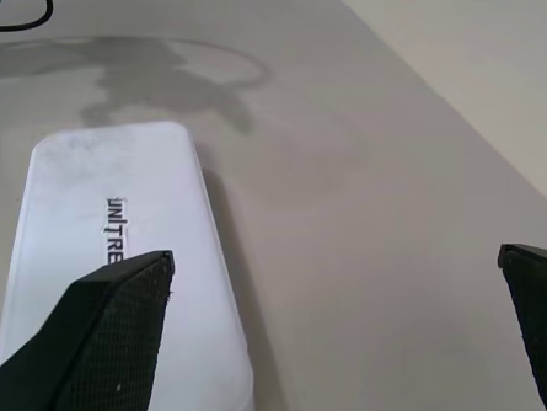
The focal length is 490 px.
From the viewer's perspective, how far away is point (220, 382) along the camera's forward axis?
160 millimetres

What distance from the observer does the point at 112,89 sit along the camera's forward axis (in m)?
0.383

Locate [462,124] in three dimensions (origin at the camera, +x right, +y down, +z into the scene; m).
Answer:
(0.140, -0.060, 0.356)

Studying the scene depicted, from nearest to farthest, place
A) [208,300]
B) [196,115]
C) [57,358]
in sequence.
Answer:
1. [57,358]
2. [208,300]
3. [196,115]

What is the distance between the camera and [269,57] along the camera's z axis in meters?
0.436

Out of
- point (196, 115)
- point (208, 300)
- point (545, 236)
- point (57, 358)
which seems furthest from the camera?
point (196, 115)

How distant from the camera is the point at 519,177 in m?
0.306

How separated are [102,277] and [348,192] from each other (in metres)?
0.215

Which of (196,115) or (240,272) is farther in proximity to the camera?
(196,115)

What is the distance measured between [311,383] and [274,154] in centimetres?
16.6

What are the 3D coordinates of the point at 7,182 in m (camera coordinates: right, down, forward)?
(-0.150, -0.013, 0.283)

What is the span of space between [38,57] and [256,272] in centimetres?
31.6

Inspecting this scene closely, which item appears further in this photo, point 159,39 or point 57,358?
point 159,39

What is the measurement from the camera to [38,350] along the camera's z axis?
0.207 ft

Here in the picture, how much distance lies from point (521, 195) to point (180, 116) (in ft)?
0.771

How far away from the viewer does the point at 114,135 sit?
0.267 meters

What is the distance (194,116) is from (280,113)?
2.42 inches

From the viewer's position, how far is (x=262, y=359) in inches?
7.46

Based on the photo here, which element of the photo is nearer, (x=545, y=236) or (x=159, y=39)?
(x=545, y=236)

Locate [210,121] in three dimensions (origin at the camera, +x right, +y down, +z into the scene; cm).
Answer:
(-4.4, -5.9, 34.9)

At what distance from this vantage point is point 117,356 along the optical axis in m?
0.071

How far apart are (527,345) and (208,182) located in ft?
0.723

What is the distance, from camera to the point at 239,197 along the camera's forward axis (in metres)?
0.274
